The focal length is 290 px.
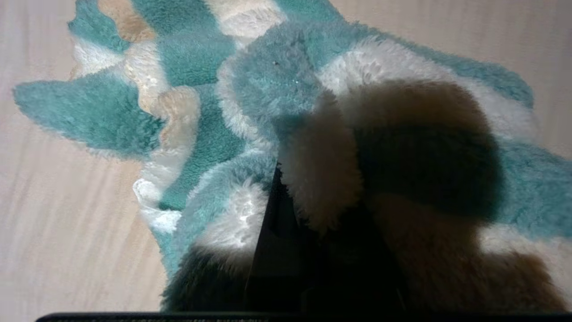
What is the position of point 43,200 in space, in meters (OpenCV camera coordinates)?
(-0.148, 0.023, 0.174)

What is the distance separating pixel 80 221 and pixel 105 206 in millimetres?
20

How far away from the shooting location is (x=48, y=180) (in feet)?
0.567

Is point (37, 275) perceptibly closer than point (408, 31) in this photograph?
No

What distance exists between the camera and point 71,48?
6.50 inches

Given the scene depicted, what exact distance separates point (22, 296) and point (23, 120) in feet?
0.362

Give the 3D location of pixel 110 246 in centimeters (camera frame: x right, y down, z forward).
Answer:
(-10.4, 5.0, 17.0)

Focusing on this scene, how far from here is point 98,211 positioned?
170 millimetres

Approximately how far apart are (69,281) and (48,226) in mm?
36

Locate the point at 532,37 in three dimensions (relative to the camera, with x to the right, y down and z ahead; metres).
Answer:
(0.115, -0.058, 0.132)

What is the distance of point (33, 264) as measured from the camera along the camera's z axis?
178mm

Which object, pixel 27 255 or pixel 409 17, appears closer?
pixel 409 17

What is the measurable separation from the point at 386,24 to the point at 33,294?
0.260m

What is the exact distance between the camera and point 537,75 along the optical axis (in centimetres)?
13.3

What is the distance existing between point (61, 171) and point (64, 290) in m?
0.073

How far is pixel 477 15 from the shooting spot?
135 mm

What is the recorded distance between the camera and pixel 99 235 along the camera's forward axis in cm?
17.0

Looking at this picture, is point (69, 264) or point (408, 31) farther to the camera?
point (69, 264)

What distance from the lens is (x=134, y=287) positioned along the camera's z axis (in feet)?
0.556

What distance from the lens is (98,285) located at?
0.173 meters

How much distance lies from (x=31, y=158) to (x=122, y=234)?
0.074m
